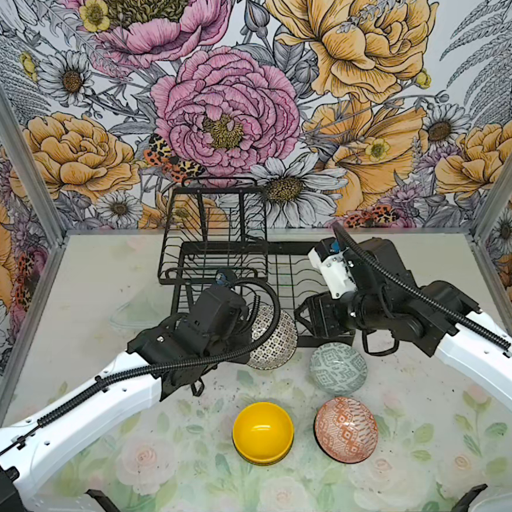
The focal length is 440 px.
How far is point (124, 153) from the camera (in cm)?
108.8
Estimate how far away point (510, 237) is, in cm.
114.5
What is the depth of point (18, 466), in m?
0.419
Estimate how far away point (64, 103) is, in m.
0.989
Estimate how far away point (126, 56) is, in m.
0.910
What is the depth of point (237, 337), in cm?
71.3
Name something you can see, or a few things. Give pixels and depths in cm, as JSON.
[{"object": "green patterned bowl", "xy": [338, 369], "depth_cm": 95.8}, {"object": "yellow bowl", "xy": [264, 431], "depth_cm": 84.1}, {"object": "red orange patterned bowl", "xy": [345, 429], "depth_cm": 86.4}]
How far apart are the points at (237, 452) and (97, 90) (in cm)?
80.2
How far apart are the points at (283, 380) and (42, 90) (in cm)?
81.4
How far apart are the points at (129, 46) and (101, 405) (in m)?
0.733
